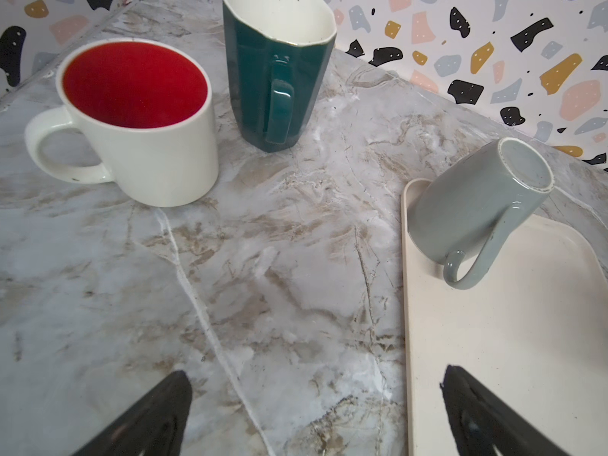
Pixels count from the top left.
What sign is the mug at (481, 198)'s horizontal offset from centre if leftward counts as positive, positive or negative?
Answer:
Negative.
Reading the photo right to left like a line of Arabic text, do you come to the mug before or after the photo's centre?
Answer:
Before.
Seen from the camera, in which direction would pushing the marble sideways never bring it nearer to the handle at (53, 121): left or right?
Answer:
Right.
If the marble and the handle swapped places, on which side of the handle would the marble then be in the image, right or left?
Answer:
Left.
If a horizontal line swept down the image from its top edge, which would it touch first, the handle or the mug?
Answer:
The handle.
